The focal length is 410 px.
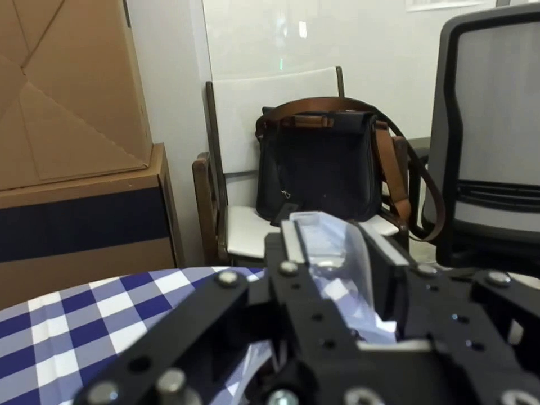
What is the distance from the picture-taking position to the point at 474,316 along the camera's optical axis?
100mm

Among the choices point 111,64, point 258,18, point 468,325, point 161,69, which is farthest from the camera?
point 258,18

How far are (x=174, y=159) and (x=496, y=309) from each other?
1323mm

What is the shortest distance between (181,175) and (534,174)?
3.279 ft

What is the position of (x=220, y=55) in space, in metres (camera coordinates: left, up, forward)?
(0.200, 0.592, 1.659)

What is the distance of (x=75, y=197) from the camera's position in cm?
100.6

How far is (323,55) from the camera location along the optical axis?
1.780 metres

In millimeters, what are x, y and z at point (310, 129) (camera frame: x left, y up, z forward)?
(-130, 234, 1333)

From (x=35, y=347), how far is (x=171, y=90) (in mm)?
960

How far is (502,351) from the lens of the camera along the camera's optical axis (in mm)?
89

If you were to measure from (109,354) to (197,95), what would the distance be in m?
1.017

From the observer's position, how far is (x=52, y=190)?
0.984 meters

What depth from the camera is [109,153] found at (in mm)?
983

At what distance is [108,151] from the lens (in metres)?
0.980

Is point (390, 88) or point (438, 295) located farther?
point (390, 88)

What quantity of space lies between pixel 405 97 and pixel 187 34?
3.631 ft

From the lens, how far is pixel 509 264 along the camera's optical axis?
1.114m

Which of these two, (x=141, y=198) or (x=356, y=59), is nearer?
(x=141, y=198)

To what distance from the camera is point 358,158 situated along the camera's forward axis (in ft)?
4.169

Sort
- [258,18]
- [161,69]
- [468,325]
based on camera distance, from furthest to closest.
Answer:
[258,18] → [161,69] → [468,325]

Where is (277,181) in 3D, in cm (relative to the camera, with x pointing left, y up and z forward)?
(-2.5, 7.3, 142.8)

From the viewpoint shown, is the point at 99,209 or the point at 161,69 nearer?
the point at 99,209

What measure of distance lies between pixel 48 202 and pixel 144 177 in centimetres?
24.2
